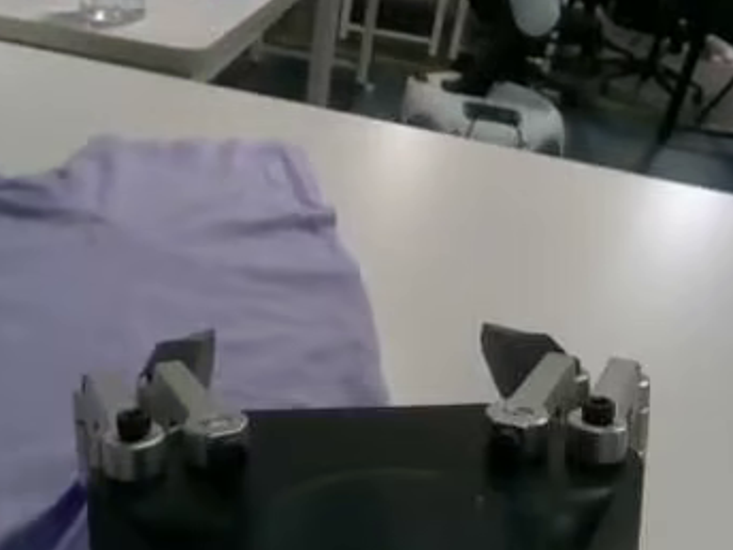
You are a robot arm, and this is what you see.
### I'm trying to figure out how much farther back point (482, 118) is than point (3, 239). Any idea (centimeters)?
183.5 centimetres

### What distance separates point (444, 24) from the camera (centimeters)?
369.0 centimetres

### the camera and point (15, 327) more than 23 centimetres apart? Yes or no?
Yes

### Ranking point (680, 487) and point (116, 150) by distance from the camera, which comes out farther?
Point (116, 150)

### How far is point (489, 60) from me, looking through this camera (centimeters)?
232.3 centimetres

